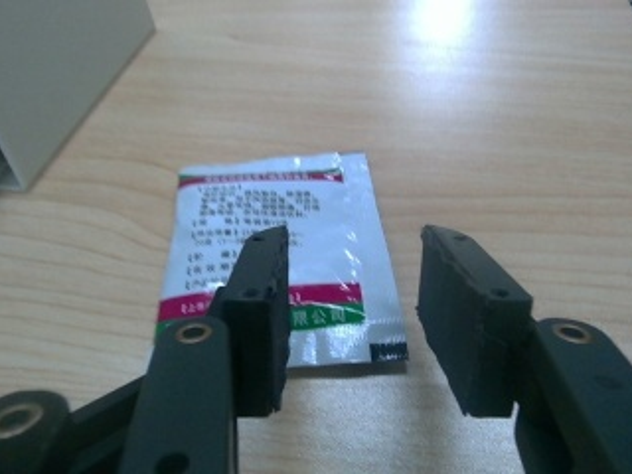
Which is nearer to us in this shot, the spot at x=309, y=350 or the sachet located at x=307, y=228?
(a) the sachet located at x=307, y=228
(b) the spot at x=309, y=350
(b) the spot at x=309, y=350
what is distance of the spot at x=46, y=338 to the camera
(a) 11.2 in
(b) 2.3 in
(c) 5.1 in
(c) 5.1 in
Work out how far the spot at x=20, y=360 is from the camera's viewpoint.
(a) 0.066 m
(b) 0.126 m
(b) 0.126 m
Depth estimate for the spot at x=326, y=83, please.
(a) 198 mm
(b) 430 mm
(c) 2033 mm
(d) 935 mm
(a) 198 mm
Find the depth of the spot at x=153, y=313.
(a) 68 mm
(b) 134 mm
(b) 134 mm
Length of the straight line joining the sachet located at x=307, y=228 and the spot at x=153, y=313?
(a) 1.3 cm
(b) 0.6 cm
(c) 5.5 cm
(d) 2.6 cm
(c) 5.5 cm
